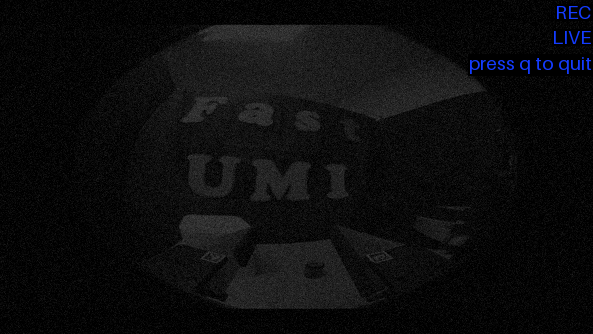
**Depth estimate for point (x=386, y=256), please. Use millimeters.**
61

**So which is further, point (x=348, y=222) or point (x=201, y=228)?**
point (x=348, y=222)

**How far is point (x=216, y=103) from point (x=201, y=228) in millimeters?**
824

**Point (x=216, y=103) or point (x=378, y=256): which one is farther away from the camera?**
point (x=216, y=103)

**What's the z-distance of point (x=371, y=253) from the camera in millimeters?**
75

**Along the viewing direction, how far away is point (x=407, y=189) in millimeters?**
720

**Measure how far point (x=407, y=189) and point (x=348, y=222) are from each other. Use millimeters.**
473

